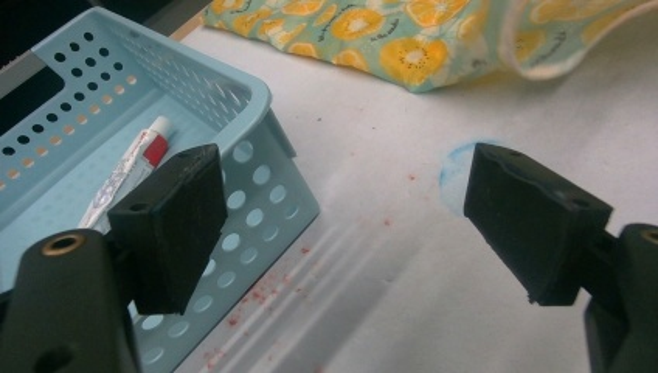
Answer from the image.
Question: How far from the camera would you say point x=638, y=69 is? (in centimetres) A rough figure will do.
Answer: 17 centimetres

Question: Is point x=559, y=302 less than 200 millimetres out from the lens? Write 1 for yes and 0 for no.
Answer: 1

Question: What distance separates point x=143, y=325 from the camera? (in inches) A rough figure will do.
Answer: 5 inches

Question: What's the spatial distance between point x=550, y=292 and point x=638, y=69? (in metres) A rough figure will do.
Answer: 0.16 metres

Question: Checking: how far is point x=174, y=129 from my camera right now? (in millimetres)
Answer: 287 millimetres

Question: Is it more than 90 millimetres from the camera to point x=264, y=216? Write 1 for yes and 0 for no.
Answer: 1

